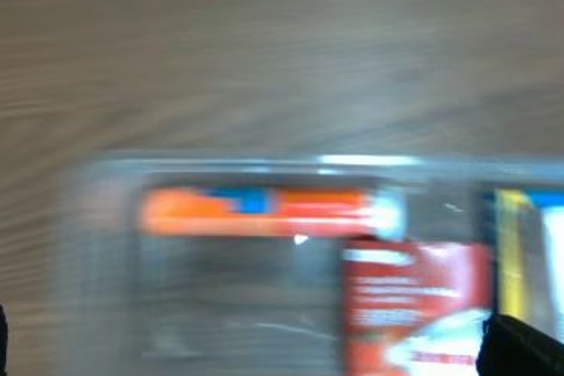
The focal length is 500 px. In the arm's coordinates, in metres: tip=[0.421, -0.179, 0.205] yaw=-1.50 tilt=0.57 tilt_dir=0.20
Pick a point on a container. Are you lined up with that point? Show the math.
Container: pixel (200, 344)
Where the gripper would land: (267, 250)
Offset right in the picture ≈ -0.040 m
Offset up in the picture ≈ -0.058 m
Picture right, in the arm's axes = (cos(yaw), sin(yaw)) = (cos(-1.50), sin(-1.50)) = (0.071, -0.997)
Picture up, in the arm's axes = (-sin(yaw), cos(yaw)) = (0.997, 0.071)
Move = offset right × picture right + offset up × picture up = -0.040 × (0.071, -0.997) + (-0.058) × (0.997, 0.071) = (-0.061, 0.036) m
Target = tip + move = (0.421, -0.179) + (-0.061, 0.036) = (0.360, -0.143) m
Length of the move = √((-0.061)² + 0.036²) = 0.071 m
Lined up (within 0.02 m)? 0.071 ≥ 0.02, so no
